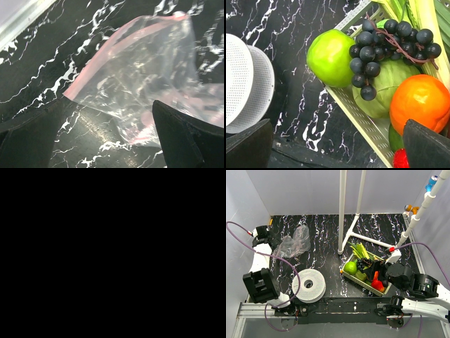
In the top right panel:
right shift needed to reach the pale green tray at <363, 127>? Reply YES or NO.
=> YES.
Left or right: which way must the jaws travel to line up with the food at <421, 103>?
=> right
Give me the depth of the pale green tray at <363, 127>. [millimetres] Just the number.
=> 322
What depth would a depth sensor at the camera report for the food at <421, 103> in millimetres? Just the number.
=> 250
